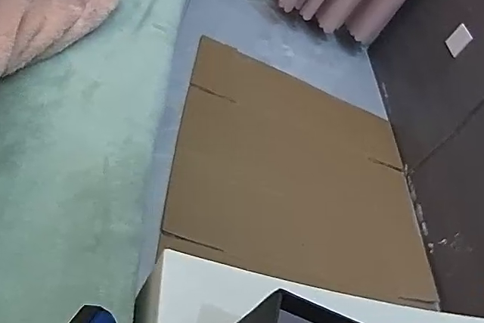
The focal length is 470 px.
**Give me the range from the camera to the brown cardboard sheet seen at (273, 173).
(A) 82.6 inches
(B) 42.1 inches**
(B)

